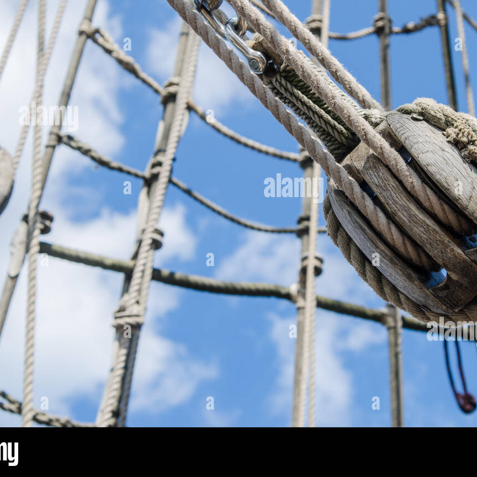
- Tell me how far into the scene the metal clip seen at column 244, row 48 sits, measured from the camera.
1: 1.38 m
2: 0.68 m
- 1: 1.38 m
